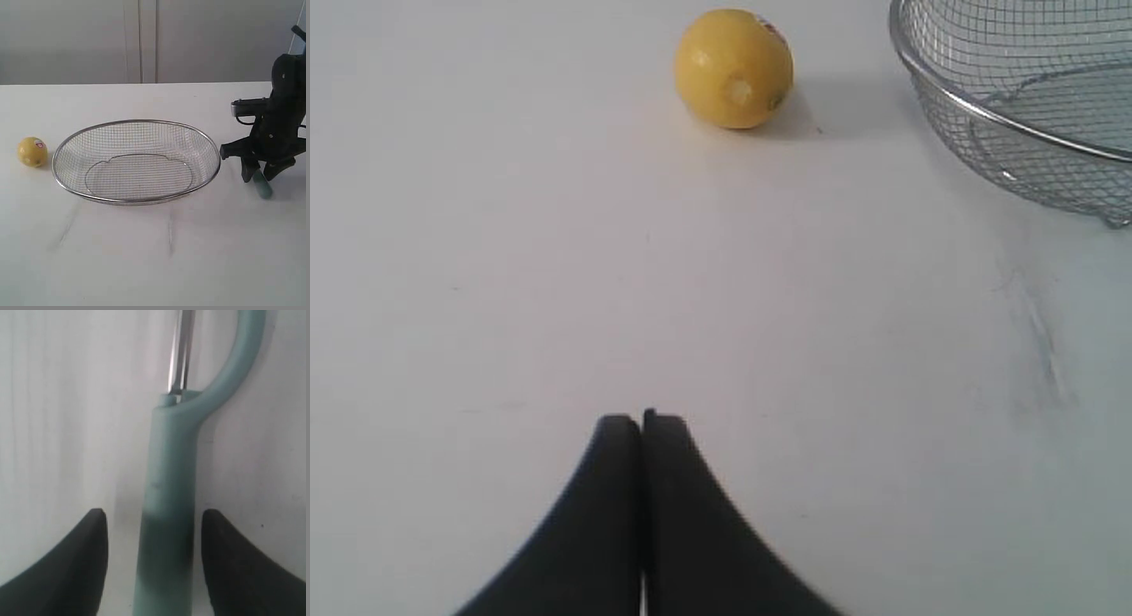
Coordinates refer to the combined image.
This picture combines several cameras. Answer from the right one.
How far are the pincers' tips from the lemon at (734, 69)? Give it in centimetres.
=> 28
